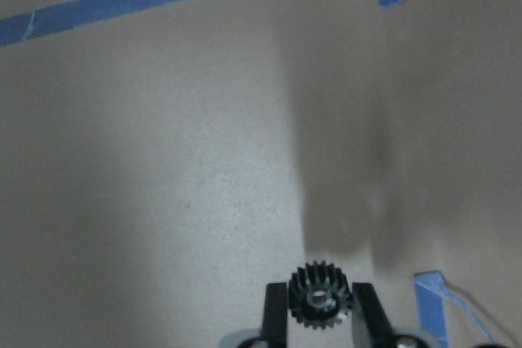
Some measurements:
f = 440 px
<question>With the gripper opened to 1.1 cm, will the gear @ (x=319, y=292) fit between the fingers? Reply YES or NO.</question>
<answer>NO</answer>
